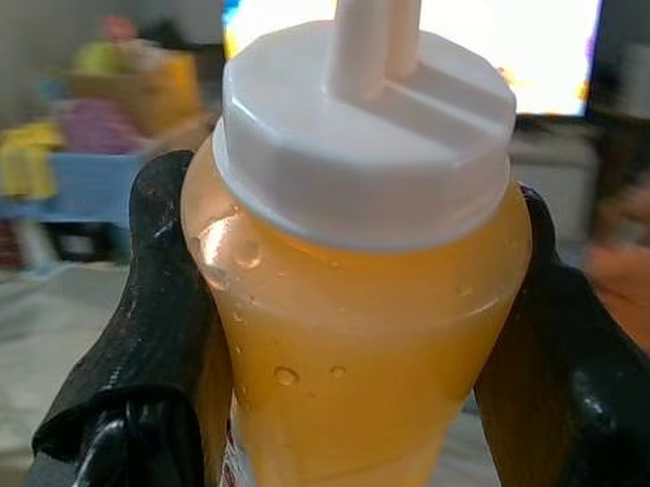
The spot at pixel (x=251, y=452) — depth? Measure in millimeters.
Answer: 92mm
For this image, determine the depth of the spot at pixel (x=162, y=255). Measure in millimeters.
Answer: 69mm
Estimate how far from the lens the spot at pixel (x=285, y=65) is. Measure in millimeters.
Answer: 65mm
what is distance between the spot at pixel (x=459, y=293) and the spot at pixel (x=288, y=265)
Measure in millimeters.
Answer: 20mm
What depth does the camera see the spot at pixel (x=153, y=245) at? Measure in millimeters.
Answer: 70mm
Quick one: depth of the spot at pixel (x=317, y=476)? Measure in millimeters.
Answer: 90mm
